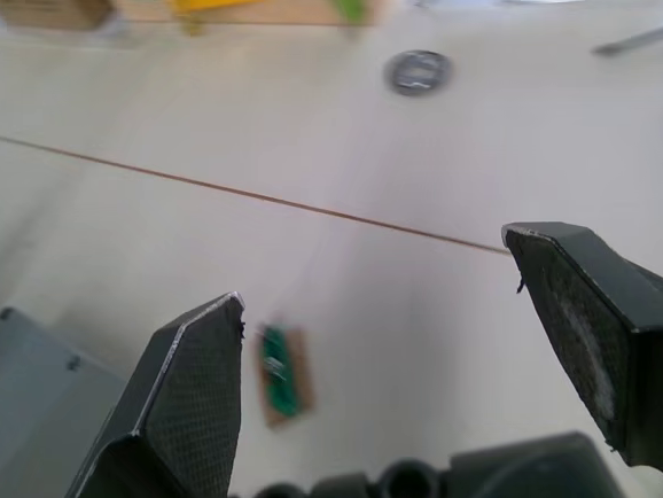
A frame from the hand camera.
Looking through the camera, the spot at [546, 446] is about 52 mm away.
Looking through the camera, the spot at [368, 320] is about 242 mm away.
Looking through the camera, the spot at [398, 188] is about 296 mm away.
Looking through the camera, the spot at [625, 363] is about 61 mm away.
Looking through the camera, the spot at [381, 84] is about 361 mm away.
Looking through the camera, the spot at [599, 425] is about 70 mm away.
